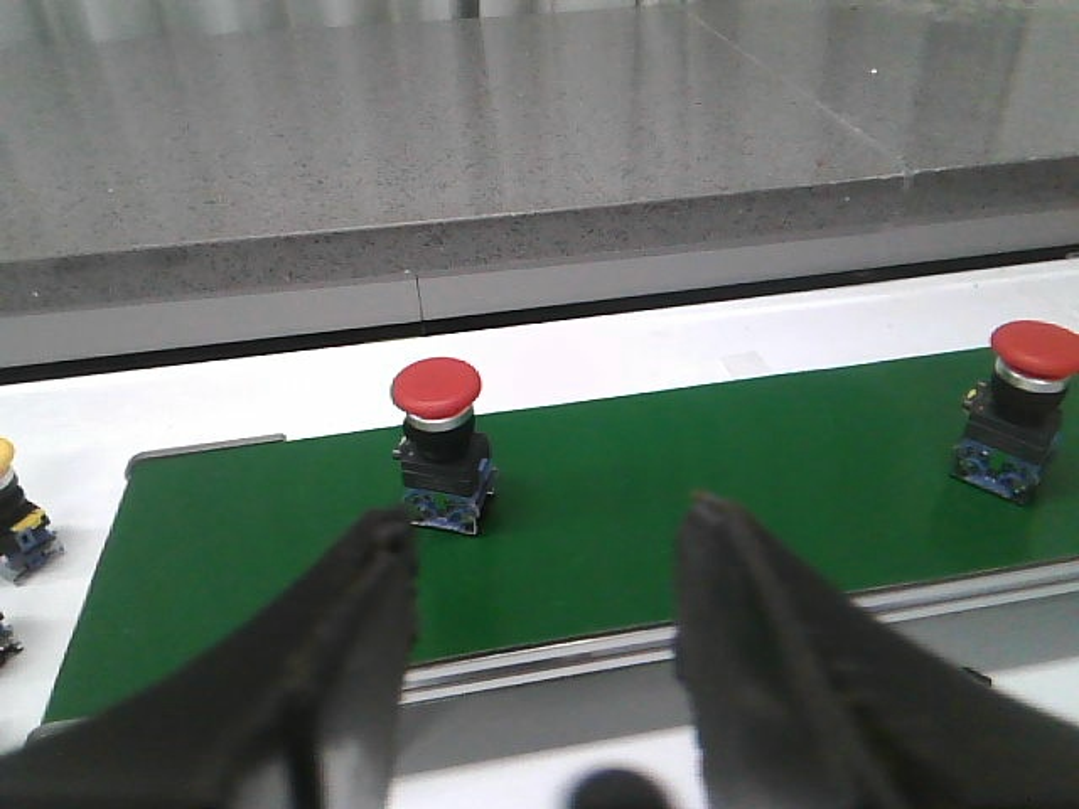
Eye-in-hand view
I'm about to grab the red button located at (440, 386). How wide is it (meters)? Something like 0.036 m.
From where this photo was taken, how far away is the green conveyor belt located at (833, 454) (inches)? 16.0 in or so.
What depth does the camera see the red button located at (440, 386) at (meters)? The red button located at (440, 386) sits about 0.338 m away.
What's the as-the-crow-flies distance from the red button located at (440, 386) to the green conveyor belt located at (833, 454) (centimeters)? 20.0 cm or so.
